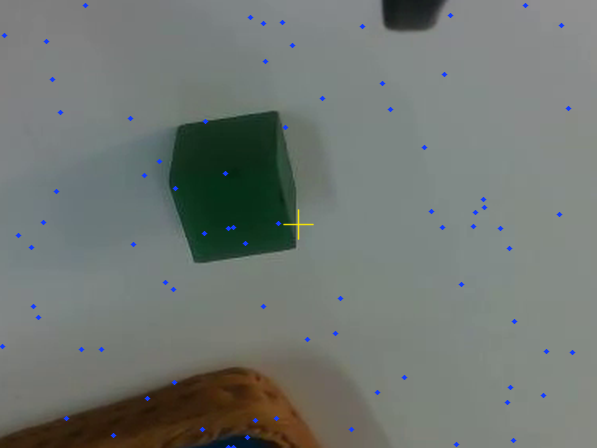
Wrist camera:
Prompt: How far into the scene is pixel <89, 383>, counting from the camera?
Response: 23.1 in

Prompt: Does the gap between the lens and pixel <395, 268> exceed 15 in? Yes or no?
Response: Yes

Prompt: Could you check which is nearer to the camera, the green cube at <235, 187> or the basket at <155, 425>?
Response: The green cube

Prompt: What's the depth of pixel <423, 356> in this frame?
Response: 22.6 in

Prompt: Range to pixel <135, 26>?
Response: 17.2 in

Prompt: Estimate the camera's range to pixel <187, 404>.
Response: 21.9 in

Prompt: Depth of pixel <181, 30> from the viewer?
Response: 17.3 in

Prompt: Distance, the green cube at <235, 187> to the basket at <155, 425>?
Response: 6.4 in

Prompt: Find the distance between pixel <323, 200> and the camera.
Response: 19.7 in

